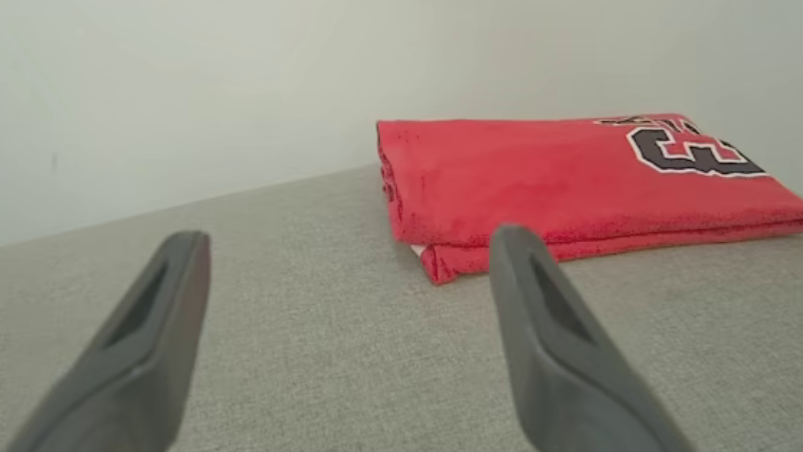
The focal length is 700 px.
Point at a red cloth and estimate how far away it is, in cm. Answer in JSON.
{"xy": [620, 186], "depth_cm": 37.3}
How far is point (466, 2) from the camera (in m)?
0.619
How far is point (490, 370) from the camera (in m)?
0.292
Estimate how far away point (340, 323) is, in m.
0.328
